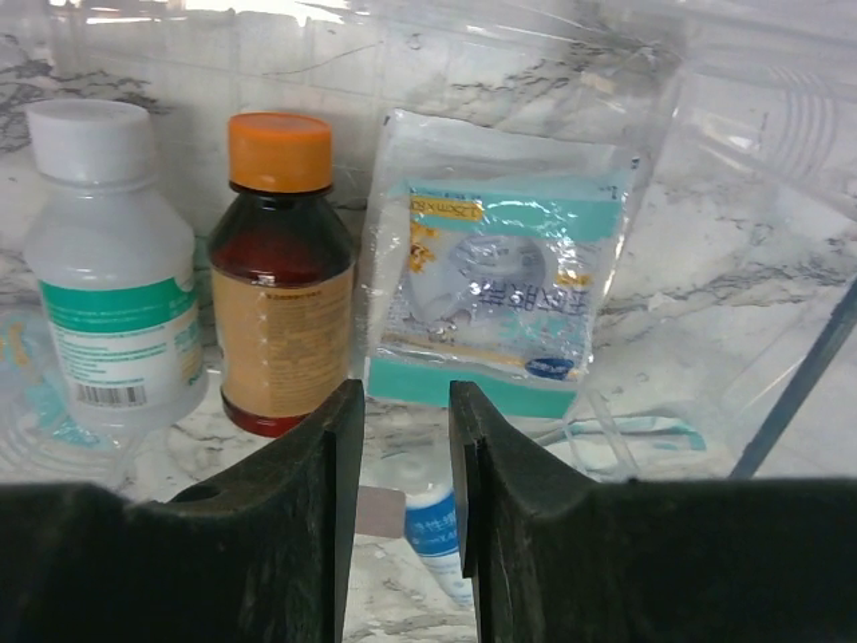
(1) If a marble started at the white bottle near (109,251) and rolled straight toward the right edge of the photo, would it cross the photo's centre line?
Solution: yes
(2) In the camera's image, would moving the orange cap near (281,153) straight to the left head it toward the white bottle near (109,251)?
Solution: yes
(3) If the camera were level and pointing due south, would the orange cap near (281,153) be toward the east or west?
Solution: east
